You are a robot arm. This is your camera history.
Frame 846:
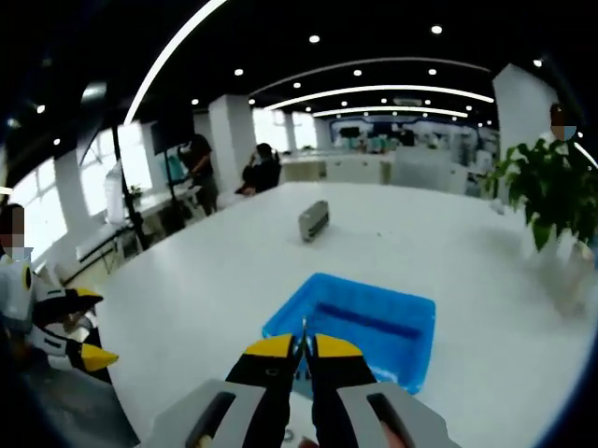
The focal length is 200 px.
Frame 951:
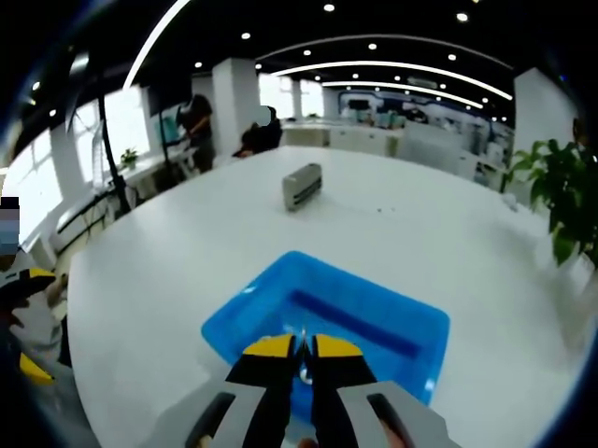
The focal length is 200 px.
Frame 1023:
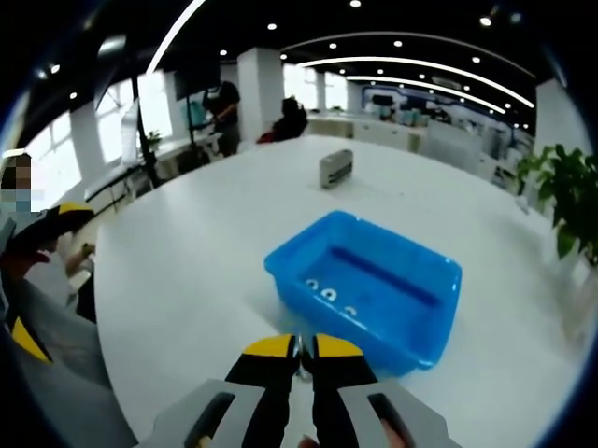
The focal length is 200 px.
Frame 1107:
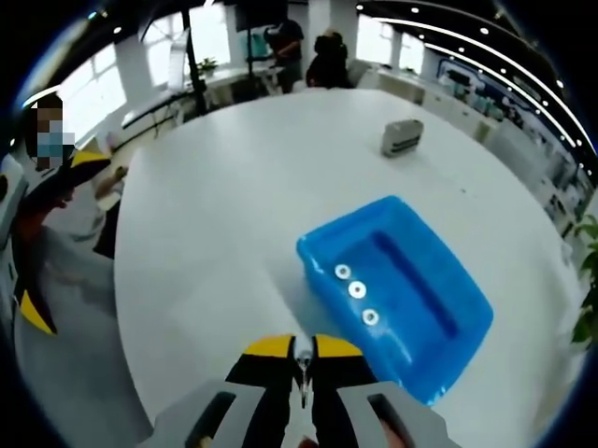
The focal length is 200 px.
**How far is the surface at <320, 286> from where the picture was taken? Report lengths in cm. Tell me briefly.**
About 15.1 centimeters.

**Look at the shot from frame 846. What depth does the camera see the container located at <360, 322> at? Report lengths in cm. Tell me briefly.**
Approximately 24.4 centimeters.

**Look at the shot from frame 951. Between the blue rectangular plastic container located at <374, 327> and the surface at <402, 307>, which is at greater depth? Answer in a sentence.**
My answer is the blue rectangular plastic container located at <374, 327>.

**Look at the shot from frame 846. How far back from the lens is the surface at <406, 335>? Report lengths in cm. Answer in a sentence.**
It's roughly 20.9 centimeters from the lens.

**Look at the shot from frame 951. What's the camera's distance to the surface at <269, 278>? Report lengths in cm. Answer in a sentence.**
That's 18.1 centimeters.

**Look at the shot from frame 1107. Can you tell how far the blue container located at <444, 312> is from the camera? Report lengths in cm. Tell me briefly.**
Depth: 16.0 centimeters.

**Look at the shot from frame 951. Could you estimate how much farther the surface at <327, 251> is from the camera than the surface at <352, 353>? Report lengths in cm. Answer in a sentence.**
I'd say 20.3 centimeters.

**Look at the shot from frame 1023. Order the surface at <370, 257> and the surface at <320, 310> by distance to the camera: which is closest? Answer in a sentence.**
The nearer one is the surface at <320, 310>.

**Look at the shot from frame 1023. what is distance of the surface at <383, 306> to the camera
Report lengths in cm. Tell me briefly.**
Looks like 18.9 centimeters.

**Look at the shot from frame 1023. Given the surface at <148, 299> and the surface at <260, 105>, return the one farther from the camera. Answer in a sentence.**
I'd go with the surface at <260, 105>.

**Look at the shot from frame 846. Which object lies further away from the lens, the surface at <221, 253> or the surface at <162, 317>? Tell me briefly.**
The surface at <221, 253>, by depth.

